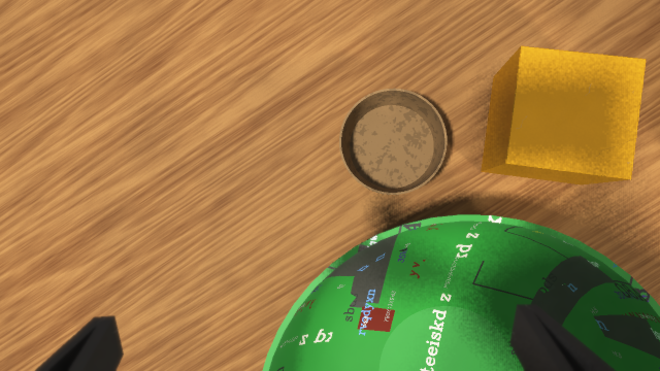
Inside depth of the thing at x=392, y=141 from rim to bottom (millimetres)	24
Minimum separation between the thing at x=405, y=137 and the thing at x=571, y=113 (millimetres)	25
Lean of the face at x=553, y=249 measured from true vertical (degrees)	15
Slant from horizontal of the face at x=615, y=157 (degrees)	0
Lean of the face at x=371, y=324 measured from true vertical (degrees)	57
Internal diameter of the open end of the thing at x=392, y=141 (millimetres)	57
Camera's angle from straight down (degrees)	6
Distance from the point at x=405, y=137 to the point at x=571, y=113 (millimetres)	93
